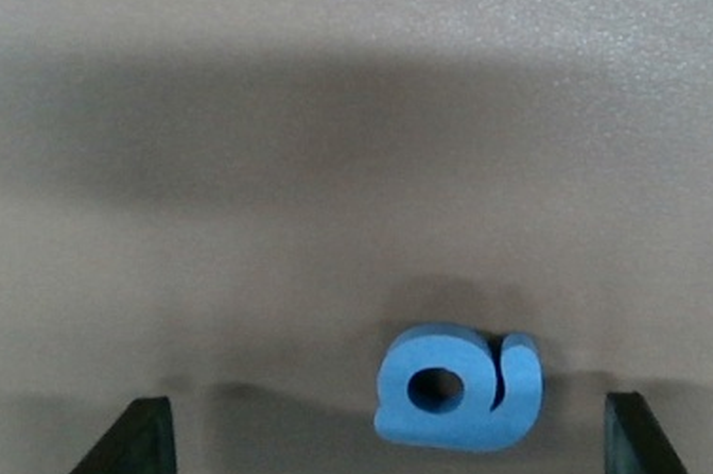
> With the gripper opened to 5 centimetres, will the small blue foam letter fit between the fingers? (Y/N)
Y
> So how far away from us is the small blue foam letter in this picture? (Unit: centimeters) Tell me briefly.
I'd say 15.1 centimetres.
